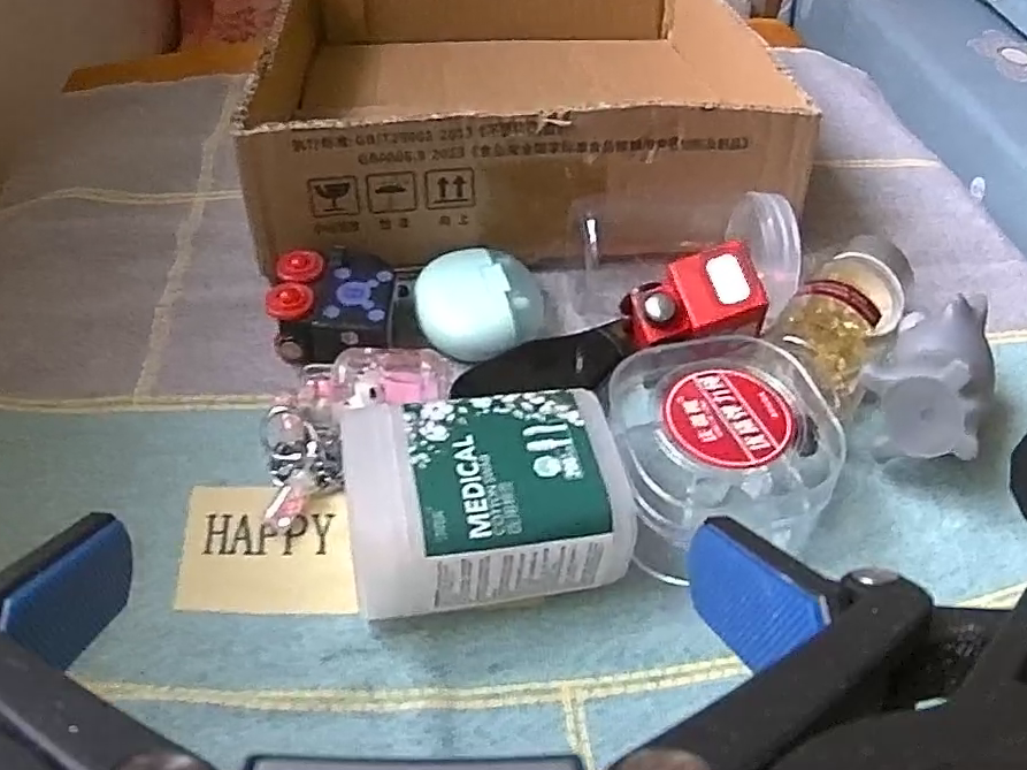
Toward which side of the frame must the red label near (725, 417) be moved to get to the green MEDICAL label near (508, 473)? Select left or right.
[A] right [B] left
B
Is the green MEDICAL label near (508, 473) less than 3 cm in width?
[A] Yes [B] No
B
